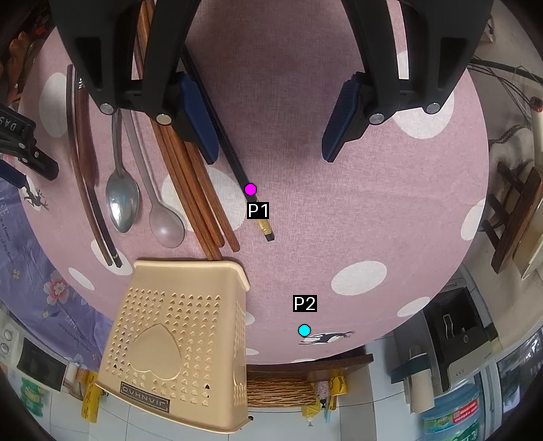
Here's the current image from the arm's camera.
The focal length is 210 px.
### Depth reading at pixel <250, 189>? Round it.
0.15 m

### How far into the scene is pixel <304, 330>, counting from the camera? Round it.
0.31 m

